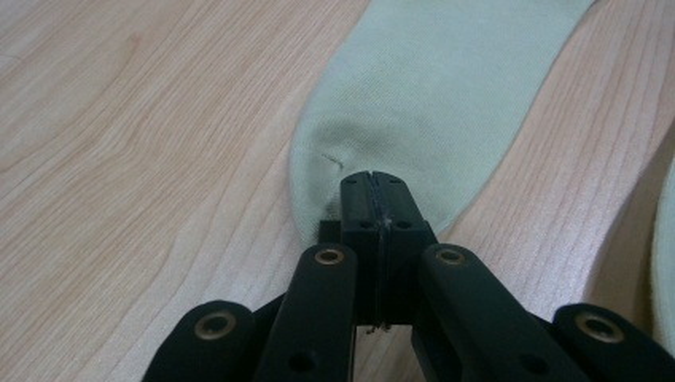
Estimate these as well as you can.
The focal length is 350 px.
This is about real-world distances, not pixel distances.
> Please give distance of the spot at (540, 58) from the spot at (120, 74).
18.2 centimeters
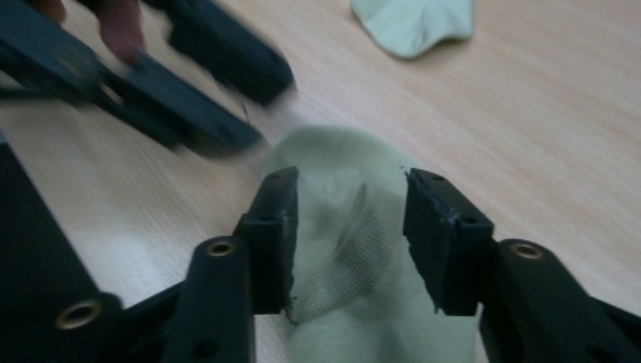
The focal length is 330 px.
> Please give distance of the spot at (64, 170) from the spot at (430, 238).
18.2 centimeters
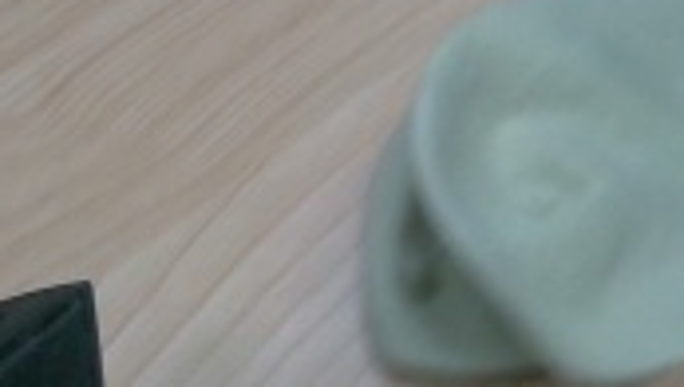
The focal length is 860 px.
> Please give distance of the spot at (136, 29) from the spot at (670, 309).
13.6 centimeters
